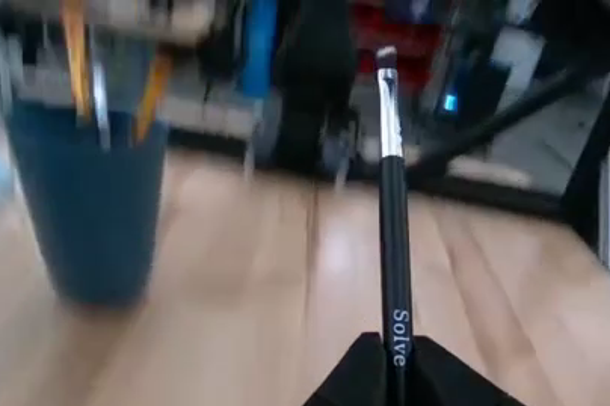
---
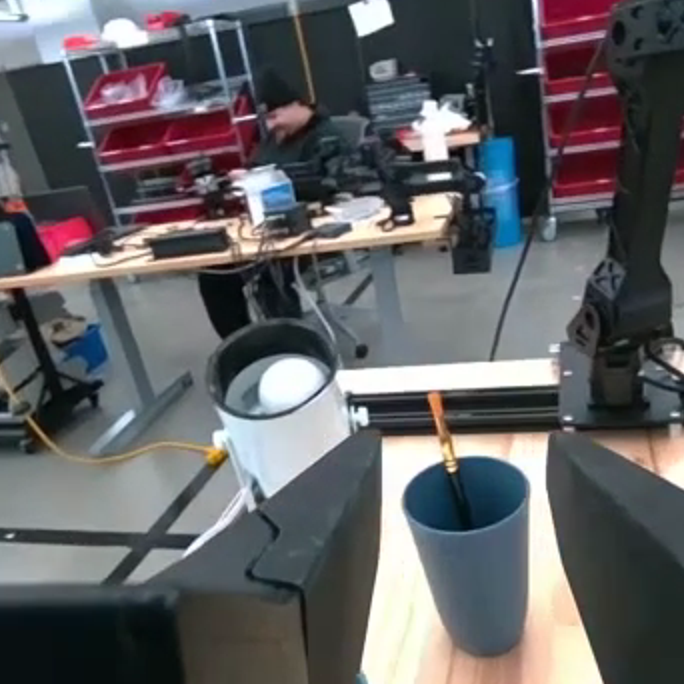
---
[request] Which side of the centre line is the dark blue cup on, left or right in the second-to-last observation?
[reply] left
